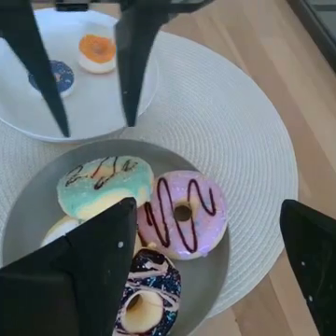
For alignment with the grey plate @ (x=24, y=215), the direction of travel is left.
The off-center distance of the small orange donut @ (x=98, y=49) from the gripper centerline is 11 cm left.
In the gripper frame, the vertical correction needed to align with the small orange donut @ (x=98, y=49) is 6 cm up.
